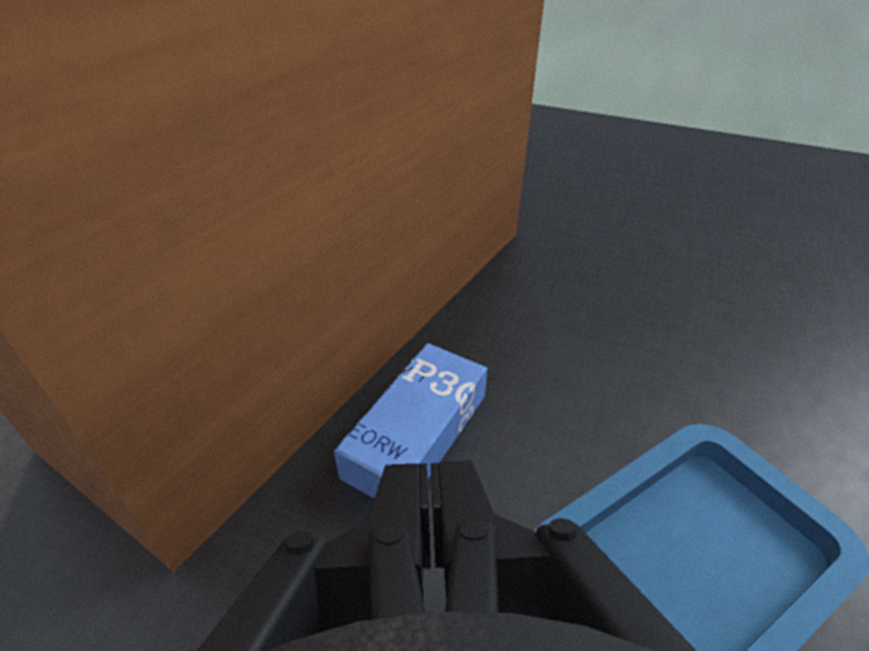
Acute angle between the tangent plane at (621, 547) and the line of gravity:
90 deg
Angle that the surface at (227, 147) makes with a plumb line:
0 deg
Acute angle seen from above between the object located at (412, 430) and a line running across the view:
59 deg
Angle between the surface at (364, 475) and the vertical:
1 deg
